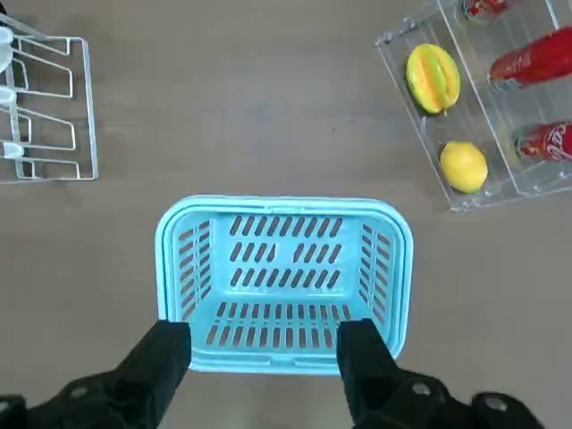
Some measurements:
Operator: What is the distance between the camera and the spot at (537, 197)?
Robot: 23.4 inches.
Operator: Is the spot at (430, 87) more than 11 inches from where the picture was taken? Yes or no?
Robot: Yes.
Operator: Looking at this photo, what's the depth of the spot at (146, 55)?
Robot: 22.2 inches.
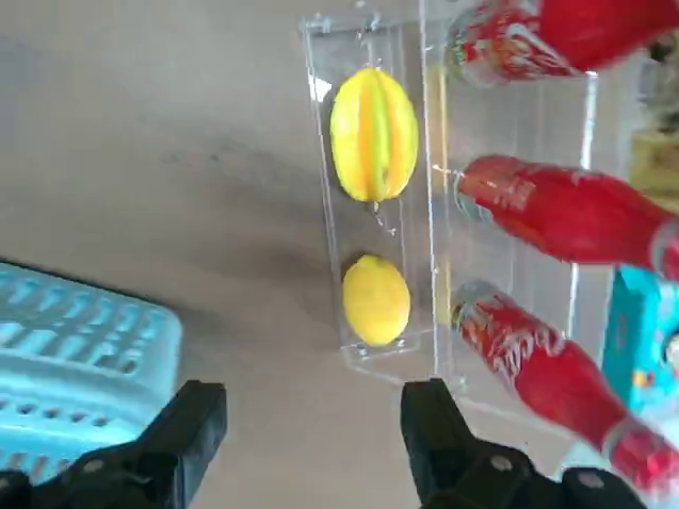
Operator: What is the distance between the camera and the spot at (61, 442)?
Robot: 15.6 inches.
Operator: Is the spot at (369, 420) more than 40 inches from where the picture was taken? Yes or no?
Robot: No.
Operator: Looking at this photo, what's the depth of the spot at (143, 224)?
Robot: 14.1 inches.
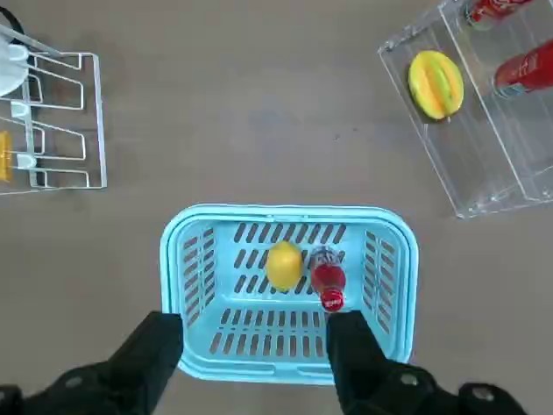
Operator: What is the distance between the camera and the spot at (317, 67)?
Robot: 22.0 inches.
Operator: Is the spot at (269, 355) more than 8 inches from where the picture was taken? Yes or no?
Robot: Yes.
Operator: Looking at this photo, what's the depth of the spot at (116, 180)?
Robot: 23.8 inches.
